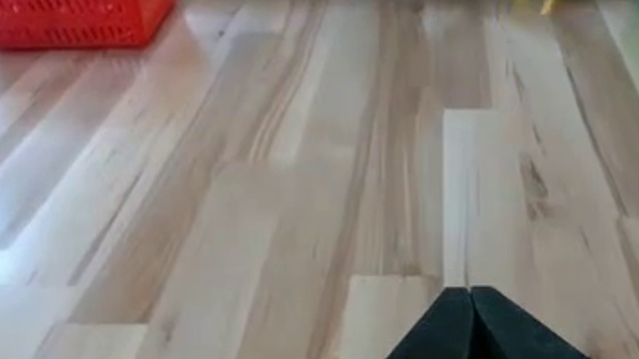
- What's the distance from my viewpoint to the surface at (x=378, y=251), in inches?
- I'd say 11.4 inches.
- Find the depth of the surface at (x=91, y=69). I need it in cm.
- Maybe 47.2 centimeters.
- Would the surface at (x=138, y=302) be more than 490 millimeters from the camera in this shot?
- Nope
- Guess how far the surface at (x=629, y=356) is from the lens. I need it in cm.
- Looks like 22.2 centimeters.
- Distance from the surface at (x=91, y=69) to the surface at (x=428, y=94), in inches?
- I get 10.0 inches.
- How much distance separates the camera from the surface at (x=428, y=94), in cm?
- Somewhere near 39.3 centimeters.
